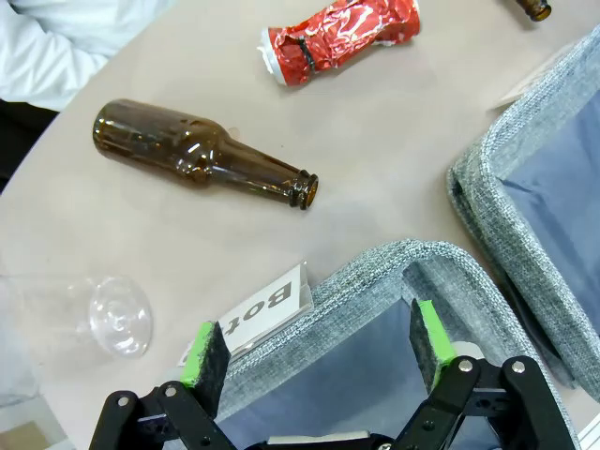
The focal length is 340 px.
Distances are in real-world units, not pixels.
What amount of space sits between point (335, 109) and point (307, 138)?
3.3 cm

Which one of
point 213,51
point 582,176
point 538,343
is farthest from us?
point 213,51

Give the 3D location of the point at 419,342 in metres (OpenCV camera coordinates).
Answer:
(0.047, 0.045, 0.124)

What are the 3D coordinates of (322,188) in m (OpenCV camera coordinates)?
(0.016, -0.031, 0.254)

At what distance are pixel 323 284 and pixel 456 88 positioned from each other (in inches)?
7.54

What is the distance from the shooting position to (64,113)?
31.5 centimetres

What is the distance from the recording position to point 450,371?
0.088m

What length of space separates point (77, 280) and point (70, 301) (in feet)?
0.082

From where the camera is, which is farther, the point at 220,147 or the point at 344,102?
the point at 344,102

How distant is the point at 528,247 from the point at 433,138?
0.421 feet

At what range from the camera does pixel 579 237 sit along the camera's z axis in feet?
0.685

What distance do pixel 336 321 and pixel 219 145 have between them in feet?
0.487

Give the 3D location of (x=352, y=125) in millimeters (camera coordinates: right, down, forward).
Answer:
(40, -82, 255)

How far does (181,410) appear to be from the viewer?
0.270 ft

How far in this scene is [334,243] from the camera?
0.249 m

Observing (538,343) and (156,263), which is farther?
(156,263)

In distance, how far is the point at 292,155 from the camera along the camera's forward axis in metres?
0.261

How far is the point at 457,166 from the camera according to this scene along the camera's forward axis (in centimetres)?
22.2

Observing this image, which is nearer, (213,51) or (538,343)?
(538,343)

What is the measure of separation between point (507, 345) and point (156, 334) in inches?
10.48

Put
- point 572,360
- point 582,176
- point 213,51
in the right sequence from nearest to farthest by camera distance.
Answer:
point 572,360 → point 582,176 → point 213,51

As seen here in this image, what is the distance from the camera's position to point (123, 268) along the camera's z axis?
279mm

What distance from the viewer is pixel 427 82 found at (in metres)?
0.248
